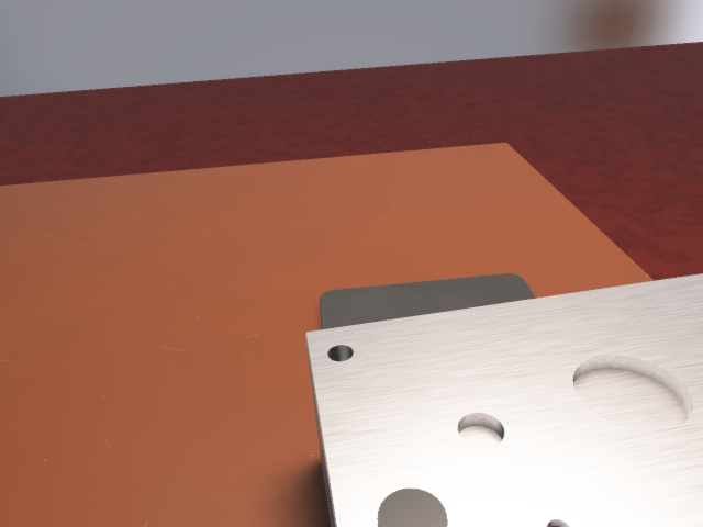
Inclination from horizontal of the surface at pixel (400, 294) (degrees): 0
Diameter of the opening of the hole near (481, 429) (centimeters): 1.6
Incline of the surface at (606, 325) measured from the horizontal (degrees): 0
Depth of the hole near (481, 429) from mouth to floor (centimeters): 0.6
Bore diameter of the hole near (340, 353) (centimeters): 1.1
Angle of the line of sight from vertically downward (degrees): 60
